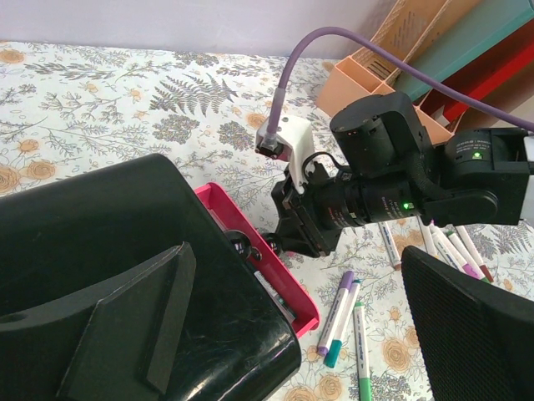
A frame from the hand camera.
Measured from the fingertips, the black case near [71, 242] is 14.4 cm away.
